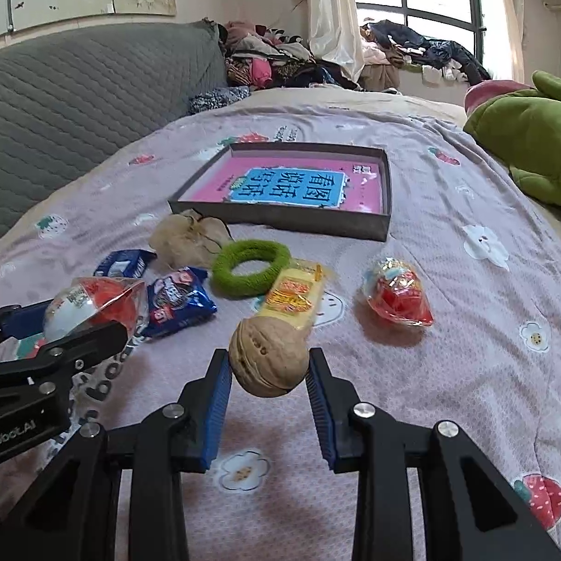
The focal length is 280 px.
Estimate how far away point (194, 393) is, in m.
0.084
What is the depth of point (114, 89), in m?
0.748
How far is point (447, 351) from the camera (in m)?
0.189
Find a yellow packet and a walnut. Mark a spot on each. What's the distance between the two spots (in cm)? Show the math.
Yellow packet: at (294, 297), depth ≈ 21.7 cm
Walnut: at (268, 353), depth ≈ 10.5 cm
Offset across the image ≈ 2.5 cm
Depth offset = 21.7 - 10.5 = 11.2 cm
Straight-line distance = √(offset across the image² + depth offset²) = √(2.5² + 11.2²) = 11.5 cm
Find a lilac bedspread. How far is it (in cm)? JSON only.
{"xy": [468, 235], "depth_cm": 29.5}
